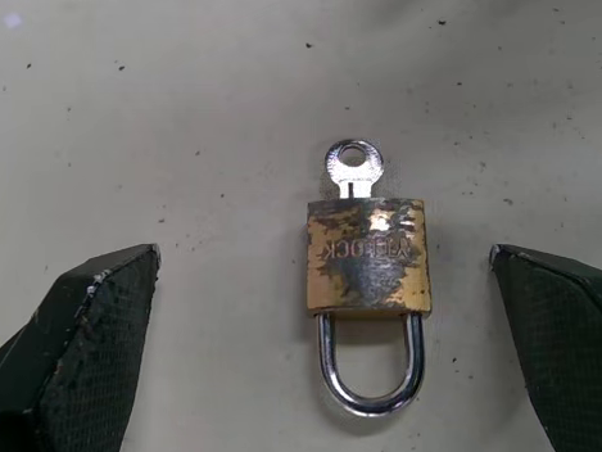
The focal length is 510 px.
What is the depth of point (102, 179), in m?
0.124
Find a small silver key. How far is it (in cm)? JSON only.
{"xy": [353, 168], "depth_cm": 11.1}
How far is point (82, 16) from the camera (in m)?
0.145
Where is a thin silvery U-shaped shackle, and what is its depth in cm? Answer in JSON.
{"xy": [415, 356], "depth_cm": 9.3}
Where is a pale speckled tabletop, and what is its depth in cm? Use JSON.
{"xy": [125, 68], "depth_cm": 13.6}
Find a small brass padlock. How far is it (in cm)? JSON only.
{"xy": [369, 256], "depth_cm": 9.4}
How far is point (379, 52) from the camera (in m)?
0.126
